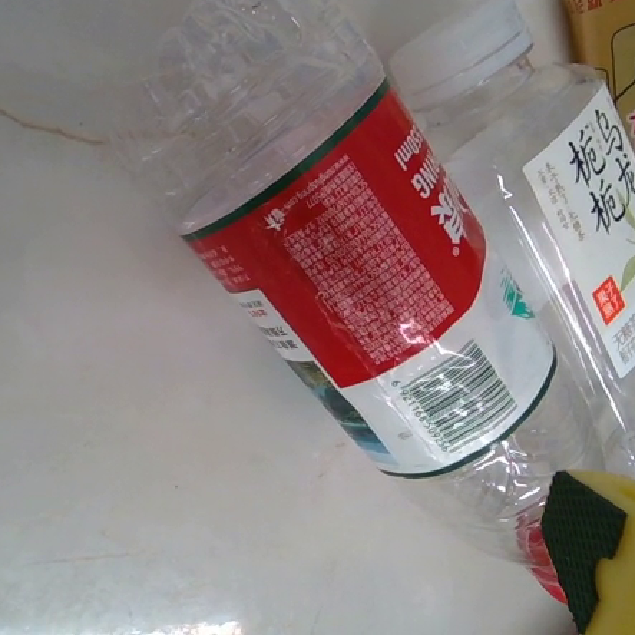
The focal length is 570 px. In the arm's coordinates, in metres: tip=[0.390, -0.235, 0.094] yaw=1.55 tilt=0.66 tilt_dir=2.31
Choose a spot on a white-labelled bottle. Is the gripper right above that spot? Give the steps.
White-labelled bottle: pixel (597, 234)
Spot straight below the gripper: (132, 414)
Gap right in the picture ≈ 0.130 m
Gap up in the picture ≈ 0.049 m
Picture right, in the arm's axes = (cos(yaw), sin(yaw)) = (cos(1.55), sin(1.55)) = (0.021, 1.000)
Picture up, in the arm's axes = (-sin(yaw), cos(yaw)) = (-1.000, 0.021)
Move = gap right * picture right + gap up * picture up = 0.130 * (0.021, 1.000) + 0.049 * (-1.000, 0.021) = (-0.046, 0.131) m
New position = tip + move = (0.390, -0.235) + (-0.046, 0.131) = (0.344, -0.104) m
Length of the move = sqrt((-0.046)^2 + 0.131^2) = 0.139 m
Lined up (within 0.02 m)? 0.139 >= 0.02, so no
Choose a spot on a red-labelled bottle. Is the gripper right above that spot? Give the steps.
Red-labelled bottle: pixel (367, 278)
Spot straight below the gripper: (132, 414)
Gap right in the picture ≈ 0.038 m
Gap up in the picture ≈ 0.036 m
Picture right, in the arm's axes = (cos(yaw), sin(yaw)) = (cos(1.55), sin(1.55)) = (0.021, 1.000)
Picture up, in the arm's axes = (-sin(yaw), cos(yaw)) = (-1.000, 0.021)
Move = gap right * picture right + gap up * picture up = 0.038 * (0.021, 1.000) + 0.036 * (-1.000, 0.021) = (-0.035, 0.039) m
New position = tip + move = (0.390, -0.235) + (-0.035, 0.039) = (0.355, -0.196) m
Length of the move = sqrt((-0.035)^2 + 0.039^2) = 0.052 m
Lined up (within 0.02 m)? 0.052 >= 0.02, so no
